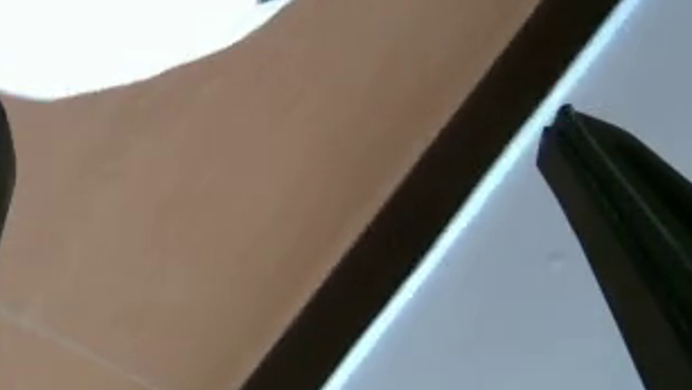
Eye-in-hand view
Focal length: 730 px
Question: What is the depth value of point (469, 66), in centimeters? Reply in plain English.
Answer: Looking through the camera, point (469, 66) is about 86.5 cm away.

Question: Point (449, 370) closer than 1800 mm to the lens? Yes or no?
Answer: Yes

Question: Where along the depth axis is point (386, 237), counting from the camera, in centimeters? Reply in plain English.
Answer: From the viewpoint of this photo, point (386, 237) is 84.7 cm away.

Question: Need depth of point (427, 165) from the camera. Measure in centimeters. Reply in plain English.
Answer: In camera coordinates, point (427, 165) has a depth of 85.6 cm.

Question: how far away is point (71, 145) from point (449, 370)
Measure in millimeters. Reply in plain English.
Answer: Going straight from point (449, 370) to point (71, 145) covers 413 mm.

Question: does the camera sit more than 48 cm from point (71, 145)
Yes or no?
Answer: Yes

